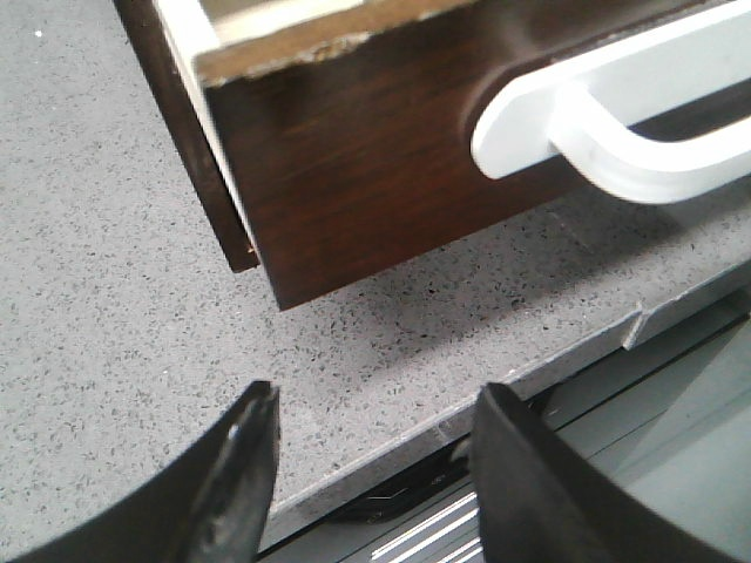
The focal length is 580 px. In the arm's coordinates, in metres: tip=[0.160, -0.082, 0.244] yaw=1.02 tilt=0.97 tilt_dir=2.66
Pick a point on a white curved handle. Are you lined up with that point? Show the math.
White curved handle: at (637, 169)
Where the gripper would land, going straight down: (398, 543)
Error right in the image: about 0.058 m
Error up in the image: about 0.049 m
Image right, in the arm's axes = (cos(yaw), sin(yaw)) = (cos(1.02), sin(1.02)) = (0.523, 0.852)
Image up, in the arm's axes = (-sin(yaw), cos(yaw)) = (-0.852, 0.523)
Move = error right * image right + error up * image up = 0.058 * (0.523, 0.852) + 0.049 * (-0.852, 0.523) = (-0.011, 0.075) m
New position = tip + move = (0.160, -0.082) + (-0.011, 0.075) = (0.149, -0.007) m
Length of the move = sqrt((-0.011)^2 + 0.075^2) = 0.076 m
Lined up (within 0.02 m)? 0.076 >= 0.02, so no
